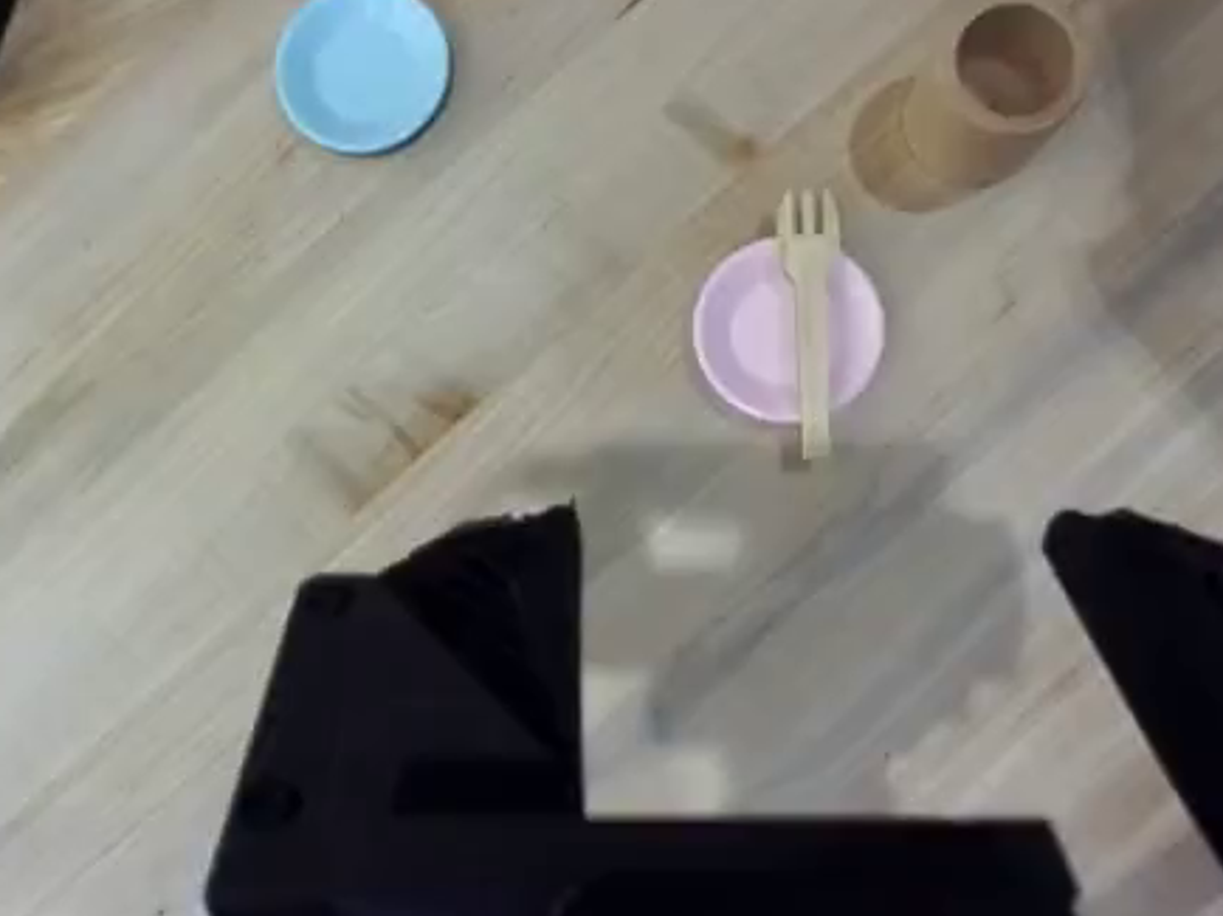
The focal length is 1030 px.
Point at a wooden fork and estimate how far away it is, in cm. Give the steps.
Pixel: (807, 232)
Endpoints: (804, 193), (831, 428)
Size in pixels = √((831 − 804)² + (428 − 193)²) = 237 px
Real size ≈ 10.2 cm
Depth = focal length × real size / size in pixels = 1030 × 10.2 / 237 = 44.3 cm
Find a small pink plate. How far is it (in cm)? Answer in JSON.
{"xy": [745, 339], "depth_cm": 44.0}
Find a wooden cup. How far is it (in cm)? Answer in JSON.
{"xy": [1021, 49], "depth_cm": 41.4}
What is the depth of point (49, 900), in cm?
44.6
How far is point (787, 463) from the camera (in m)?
0.438
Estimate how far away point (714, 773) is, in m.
0.429
